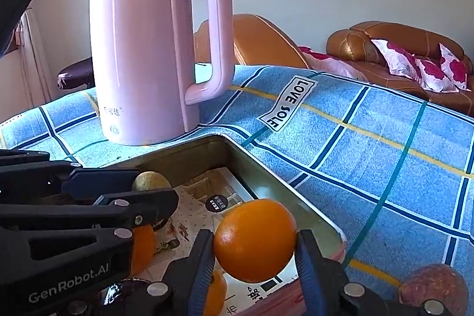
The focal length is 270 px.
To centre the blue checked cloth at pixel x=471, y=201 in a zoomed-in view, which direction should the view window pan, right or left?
Right.
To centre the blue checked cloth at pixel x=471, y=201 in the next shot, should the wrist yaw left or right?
Right.
